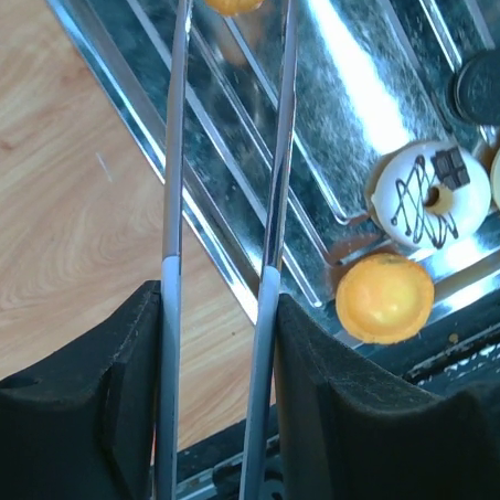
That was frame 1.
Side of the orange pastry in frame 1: right.
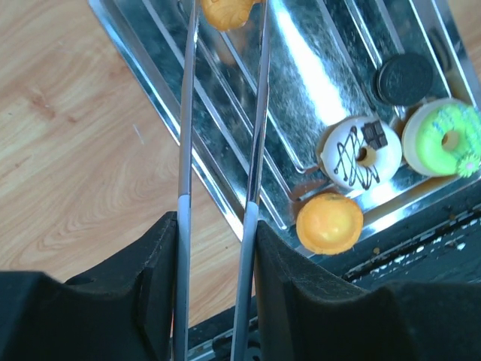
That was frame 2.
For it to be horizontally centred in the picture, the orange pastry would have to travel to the left.
